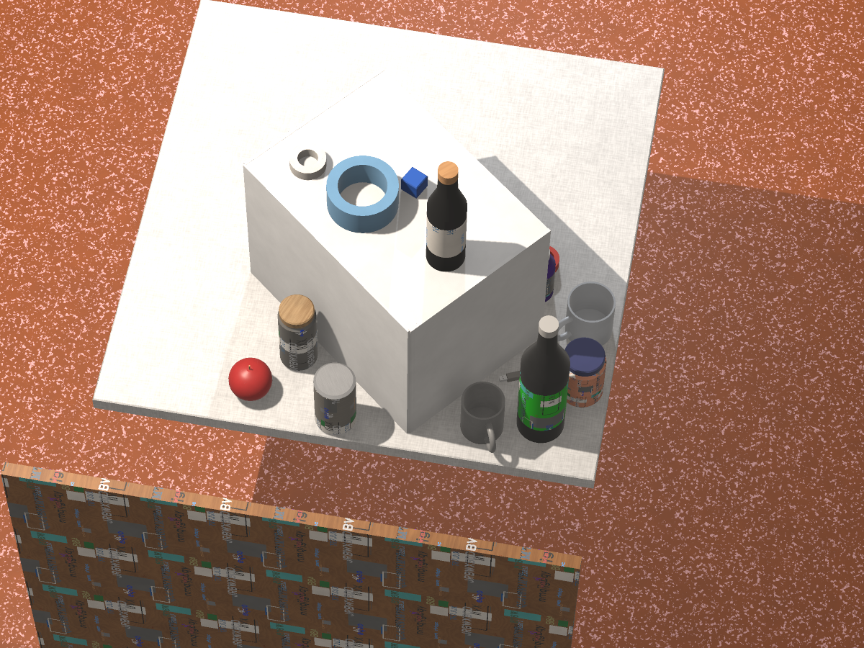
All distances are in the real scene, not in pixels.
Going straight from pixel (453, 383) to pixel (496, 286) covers 0.22 m.
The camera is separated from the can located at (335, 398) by 4.75 m.
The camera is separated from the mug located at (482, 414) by 4.87 m.
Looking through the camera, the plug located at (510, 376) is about 4.89 m away.
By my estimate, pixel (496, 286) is 4.69 m from the camera.
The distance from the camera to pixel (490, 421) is 4.78 m.
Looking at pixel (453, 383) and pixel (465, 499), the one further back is pixel (465, 499).
